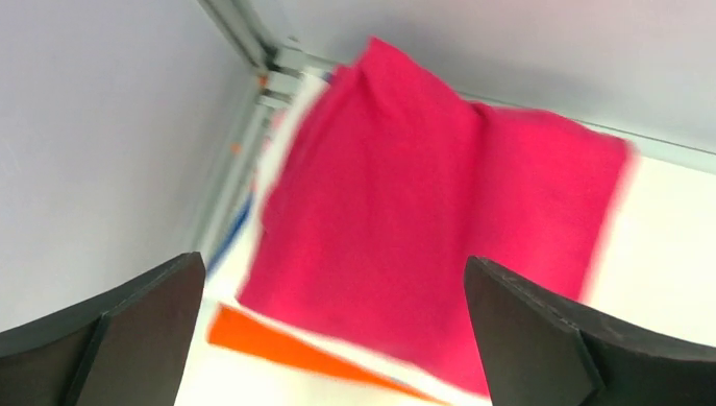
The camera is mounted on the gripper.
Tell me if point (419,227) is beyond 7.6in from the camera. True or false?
True
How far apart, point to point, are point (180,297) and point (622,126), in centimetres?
41.6cm
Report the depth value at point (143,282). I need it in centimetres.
11.3cm
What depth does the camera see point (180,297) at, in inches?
5.0in
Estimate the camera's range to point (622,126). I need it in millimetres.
412mm
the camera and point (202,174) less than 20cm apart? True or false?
False
